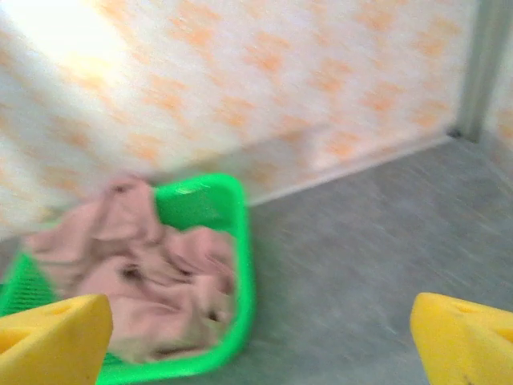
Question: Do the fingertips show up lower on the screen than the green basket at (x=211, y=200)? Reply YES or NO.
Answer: YES

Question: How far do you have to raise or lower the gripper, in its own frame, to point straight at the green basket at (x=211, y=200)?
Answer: 147 mm down

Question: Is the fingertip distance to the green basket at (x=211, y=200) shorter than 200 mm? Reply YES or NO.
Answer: NO

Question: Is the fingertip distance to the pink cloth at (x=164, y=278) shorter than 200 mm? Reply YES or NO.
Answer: NO

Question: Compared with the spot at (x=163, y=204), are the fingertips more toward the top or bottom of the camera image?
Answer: bottom

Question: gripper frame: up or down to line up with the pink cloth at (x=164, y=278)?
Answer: down

